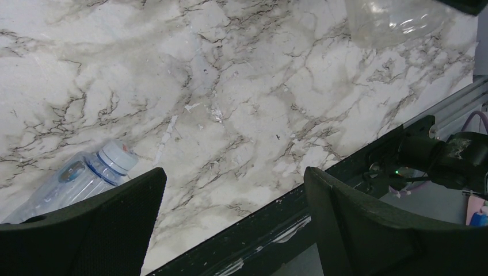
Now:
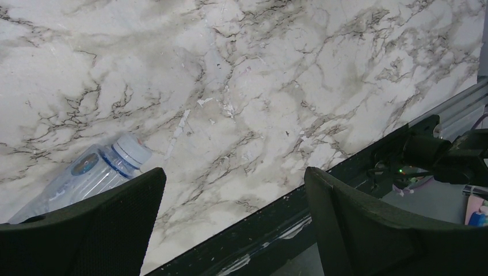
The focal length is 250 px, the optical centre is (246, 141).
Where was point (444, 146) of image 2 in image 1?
[439, 147]
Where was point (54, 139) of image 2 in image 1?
[41, 147]
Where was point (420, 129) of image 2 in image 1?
[416, 129]
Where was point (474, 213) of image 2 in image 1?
[475, 214]
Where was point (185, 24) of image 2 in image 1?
[170, 31]
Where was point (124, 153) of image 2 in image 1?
[109, 160]
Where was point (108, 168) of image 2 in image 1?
[94, 175]
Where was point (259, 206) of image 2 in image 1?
[251, 210]
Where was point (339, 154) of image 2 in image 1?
[332, 156]
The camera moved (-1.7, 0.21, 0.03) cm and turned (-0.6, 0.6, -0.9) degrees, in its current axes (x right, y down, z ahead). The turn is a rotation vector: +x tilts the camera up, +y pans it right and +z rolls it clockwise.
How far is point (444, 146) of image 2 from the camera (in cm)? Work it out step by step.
In image 1: (439, 147)
Lens distortion: small
With the camera's turn undone = (439, 147) rotated by (0.6, -0.6, 0.9) degrees = (435, 147)
Parallax in x = 435 − 444 = -9 px, too small to triangulate
Depth ≈ 42.9 cm
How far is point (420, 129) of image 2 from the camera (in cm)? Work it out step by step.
In image 1: (416, 129)
Lens distortion: small
With the camera's turn undone = (416, 129) rotated by (0.6, -0.6, 0.9) degrees = (412, 129)
Parallax in x = 412 − 420 = -8 px, too small to triangulate
Depth ≈ 49.5 cm
